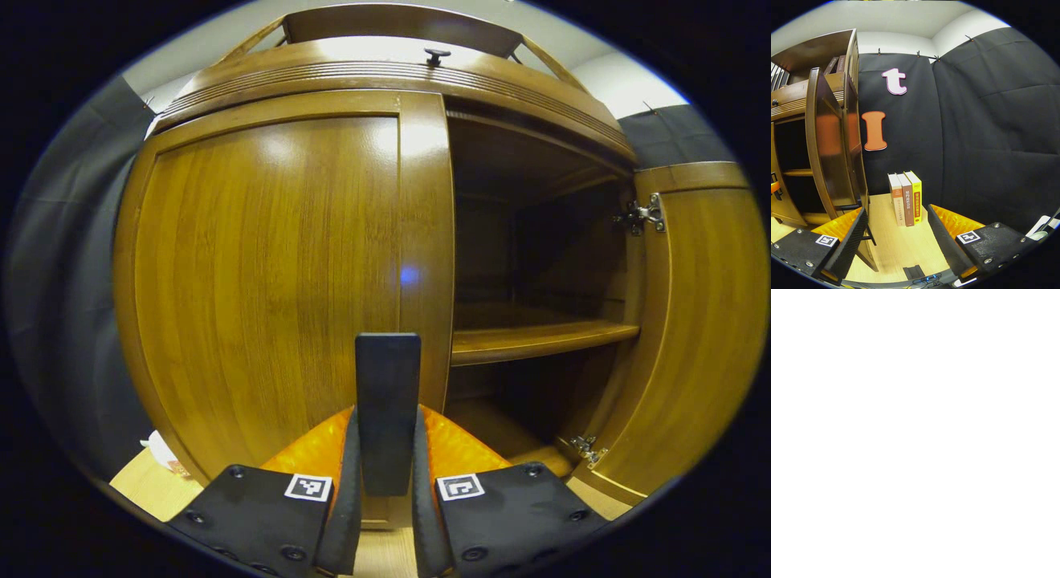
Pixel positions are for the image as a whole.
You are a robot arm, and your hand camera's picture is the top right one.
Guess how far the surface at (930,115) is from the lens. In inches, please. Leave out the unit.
41.4
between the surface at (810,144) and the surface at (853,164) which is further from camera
surface at (853,164)
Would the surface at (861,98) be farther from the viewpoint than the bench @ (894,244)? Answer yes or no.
yes
